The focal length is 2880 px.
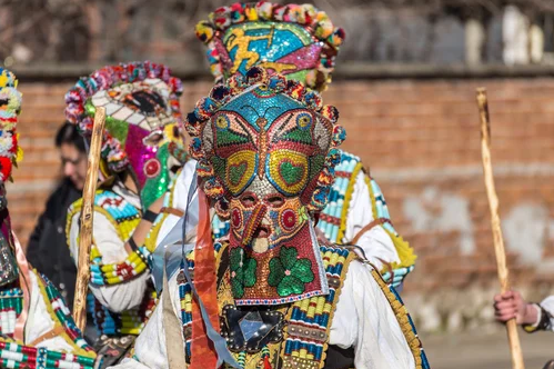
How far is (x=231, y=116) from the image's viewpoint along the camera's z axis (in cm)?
867

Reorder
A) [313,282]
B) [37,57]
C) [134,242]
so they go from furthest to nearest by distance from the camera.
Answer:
[37,57]
[134,242]
[313,282]

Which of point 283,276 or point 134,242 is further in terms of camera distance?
point 134,242

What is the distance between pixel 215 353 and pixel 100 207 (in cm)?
420

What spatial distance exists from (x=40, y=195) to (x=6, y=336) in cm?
1171

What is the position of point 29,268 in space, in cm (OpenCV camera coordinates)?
(-87, 29, 1012)

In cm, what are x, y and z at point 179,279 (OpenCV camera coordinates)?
(-30, 29, 894)

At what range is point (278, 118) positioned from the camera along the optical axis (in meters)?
8.61

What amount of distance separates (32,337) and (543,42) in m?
16.4

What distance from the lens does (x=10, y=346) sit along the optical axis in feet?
30.5

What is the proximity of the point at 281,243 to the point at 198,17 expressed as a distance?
13.9 meters

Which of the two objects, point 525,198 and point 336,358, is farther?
point 525,198

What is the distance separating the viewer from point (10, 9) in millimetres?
21364

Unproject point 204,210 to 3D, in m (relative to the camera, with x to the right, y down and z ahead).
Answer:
(-0.23, 0.08, 9.20)

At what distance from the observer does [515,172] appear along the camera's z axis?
984 inches

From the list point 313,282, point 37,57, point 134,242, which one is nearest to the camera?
point 313,282

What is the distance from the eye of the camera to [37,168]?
69.5 ft

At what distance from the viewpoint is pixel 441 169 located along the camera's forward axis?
2445cm

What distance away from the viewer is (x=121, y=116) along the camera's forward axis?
12871mm

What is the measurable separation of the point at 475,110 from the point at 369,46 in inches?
44.3

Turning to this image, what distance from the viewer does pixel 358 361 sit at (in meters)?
8.60

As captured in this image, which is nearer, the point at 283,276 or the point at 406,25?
the point at 283,276

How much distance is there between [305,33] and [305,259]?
3550 mm
